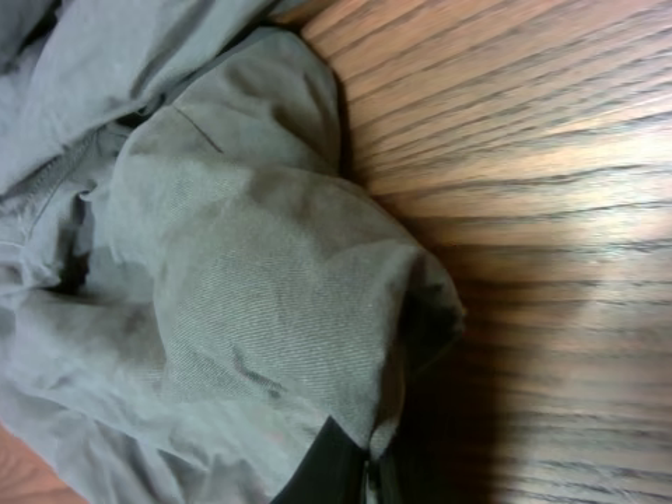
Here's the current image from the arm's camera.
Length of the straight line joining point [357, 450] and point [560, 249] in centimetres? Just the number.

7.3

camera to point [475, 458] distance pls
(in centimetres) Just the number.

13.0

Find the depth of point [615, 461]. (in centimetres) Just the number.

10.5

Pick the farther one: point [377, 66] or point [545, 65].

point [377, 66]

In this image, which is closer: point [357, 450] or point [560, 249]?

point [357, 450]

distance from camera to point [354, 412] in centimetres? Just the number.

8.1

